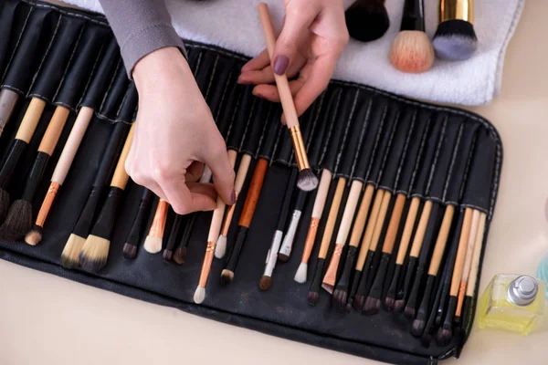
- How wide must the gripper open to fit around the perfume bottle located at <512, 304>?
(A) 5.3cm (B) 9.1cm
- A
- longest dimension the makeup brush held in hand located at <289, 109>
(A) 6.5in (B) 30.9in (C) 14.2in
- A
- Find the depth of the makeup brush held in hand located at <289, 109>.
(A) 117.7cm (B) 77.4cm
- B
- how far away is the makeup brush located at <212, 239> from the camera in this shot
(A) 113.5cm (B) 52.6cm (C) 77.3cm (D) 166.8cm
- C
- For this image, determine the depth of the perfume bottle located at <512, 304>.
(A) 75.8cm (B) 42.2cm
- A
